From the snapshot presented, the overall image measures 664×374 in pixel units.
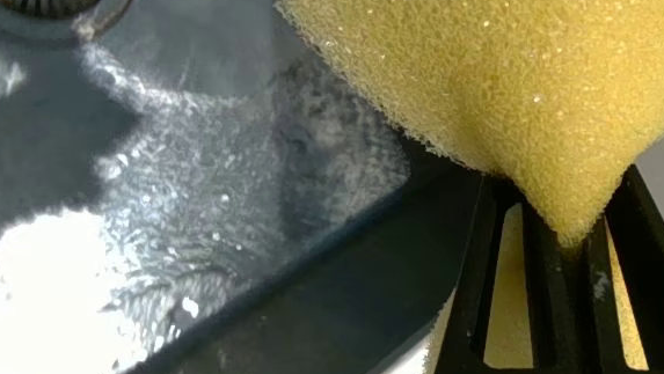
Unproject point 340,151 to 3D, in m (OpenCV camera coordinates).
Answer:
(0.010, -0.028, 0.602)

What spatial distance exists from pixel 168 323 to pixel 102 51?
0.617ft

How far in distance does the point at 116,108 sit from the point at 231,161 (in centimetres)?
8.3

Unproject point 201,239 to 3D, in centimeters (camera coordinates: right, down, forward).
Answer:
(-8.7, 3.6, 56.0)

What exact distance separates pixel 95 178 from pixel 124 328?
10.0cm

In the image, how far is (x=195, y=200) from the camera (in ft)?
1.842

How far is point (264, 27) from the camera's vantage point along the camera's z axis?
0.588 m

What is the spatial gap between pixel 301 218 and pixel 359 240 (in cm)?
4.7

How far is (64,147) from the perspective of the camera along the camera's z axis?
0.532m

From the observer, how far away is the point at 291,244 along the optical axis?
1.903 ft

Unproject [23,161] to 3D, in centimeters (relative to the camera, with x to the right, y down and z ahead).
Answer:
(-18.7, -1.6, 52.3)

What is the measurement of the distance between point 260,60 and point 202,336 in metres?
0.203

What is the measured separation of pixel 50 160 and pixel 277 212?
15.1 centimetres

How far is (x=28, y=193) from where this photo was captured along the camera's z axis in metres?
0.522

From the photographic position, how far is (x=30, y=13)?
52.8 centimetres

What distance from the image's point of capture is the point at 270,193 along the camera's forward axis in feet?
1.907

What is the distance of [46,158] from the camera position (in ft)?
1.735

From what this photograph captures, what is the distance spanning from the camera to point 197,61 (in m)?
0.569
